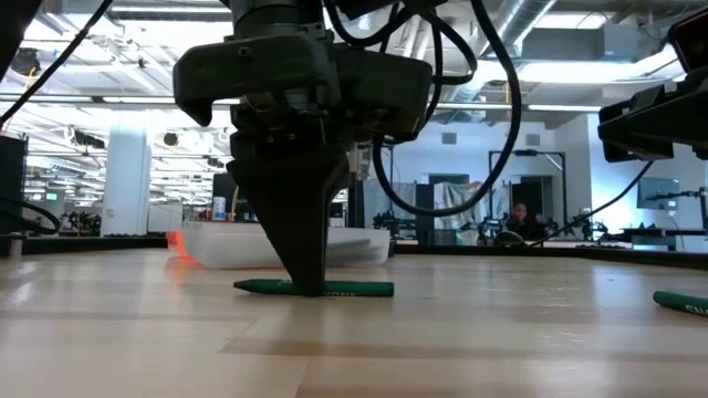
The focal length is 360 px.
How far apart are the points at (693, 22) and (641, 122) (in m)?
0.109
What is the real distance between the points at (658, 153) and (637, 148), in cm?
2.1
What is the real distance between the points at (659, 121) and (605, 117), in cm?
12.4
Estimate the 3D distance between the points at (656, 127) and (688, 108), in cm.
2.2
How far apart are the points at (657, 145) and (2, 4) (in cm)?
58.2
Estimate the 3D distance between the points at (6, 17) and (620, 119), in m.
0.546
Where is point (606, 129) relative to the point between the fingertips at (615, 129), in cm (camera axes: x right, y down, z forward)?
0.1, -0.2, 1.1
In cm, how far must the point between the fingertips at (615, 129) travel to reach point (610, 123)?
1.4
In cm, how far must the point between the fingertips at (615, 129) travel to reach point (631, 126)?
1.4
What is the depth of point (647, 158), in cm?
30.4
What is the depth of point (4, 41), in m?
0.350
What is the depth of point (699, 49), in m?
0.280
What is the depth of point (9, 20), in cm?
34.4
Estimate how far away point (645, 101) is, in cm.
29.3
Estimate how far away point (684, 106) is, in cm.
24.1
